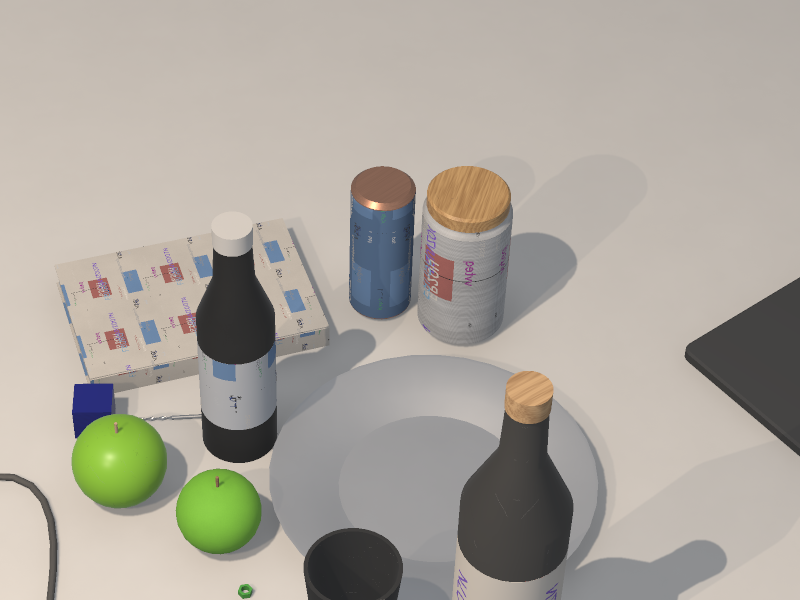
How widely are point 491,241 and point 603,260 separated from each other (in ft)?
0.638

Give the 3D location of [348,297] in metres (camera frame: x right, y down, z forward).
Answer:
(-0.044, -0.002, 1.769)

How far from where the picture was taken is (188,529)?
5.052 feet

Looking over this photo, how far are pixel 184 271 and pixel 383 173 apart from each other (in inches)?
7.91

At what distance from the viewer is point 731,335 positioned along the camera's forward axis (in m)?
1.734

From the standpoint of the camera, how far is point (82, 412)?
1626 millimetres

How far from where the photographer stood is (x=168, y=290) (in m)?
1.737

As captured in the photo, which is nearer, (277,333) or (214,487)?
(214,487)

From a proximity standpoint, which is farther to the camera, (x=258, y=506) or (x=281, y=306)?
(x=281, y=306)

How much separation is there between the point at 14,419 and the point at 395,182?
0.363m

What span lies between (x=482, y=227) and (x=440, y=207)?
37 millimetres

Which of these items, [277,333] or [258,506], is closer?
[258,506]

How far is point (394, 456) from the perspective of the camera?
163.9 centimetres

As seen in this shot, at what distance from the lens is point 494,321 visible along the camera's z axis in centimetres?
172.4

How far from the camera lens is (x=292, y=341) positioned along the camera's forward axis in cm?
171.0

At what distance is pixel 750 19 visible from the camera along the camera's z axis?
2.062 meters

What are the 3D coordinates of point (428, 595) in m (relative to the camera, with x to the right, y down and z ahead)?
(0.021, 0.220, 1.530)
